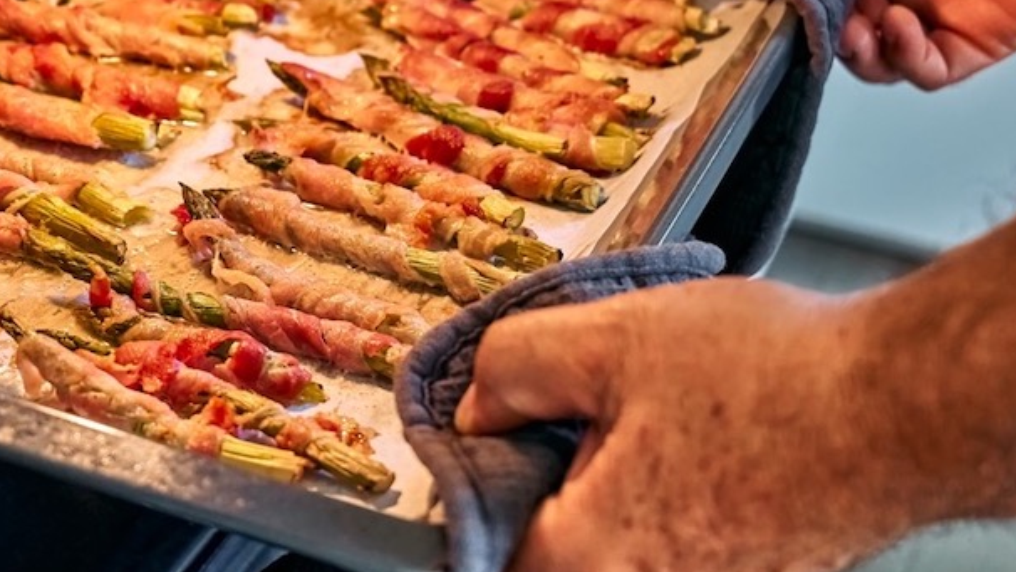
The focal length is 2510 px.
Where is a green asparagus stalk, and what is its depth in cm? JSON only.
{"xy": [265, 423], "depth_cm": 87.0}
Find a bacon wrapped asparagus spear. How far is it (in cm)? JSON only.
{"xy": [233, 312], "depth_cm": 93.1}
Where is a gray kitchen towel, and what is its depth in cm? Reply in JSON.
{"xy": [797, 94], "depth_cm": 108.0}
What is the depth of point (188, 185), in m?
1.015
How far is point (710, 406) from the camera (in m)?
0.736
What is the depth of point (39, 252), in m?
0.964
